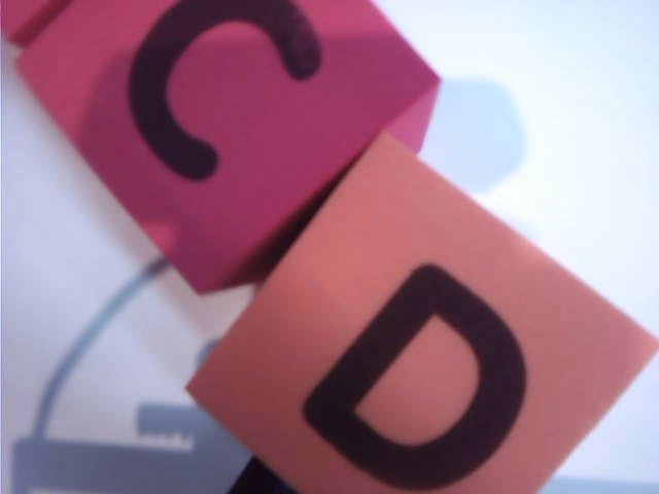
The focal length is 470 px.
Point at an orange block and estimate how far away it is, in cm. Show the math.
Position in the image: (415, 352)
Edges: (280, 264), (551, 472)
Apparent size = √((551 - 280)² + (472 - 264)²) = 342 px
Physical size ≈ 4.8 cm
Distance from the camera = focal length × physical size / apparent size = 470 × 4.8 / 342 = 6.6 cm
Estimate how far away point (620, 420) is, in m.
0.113
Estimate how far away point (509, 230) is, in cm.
6.6
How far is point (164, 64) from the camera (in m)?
0.074
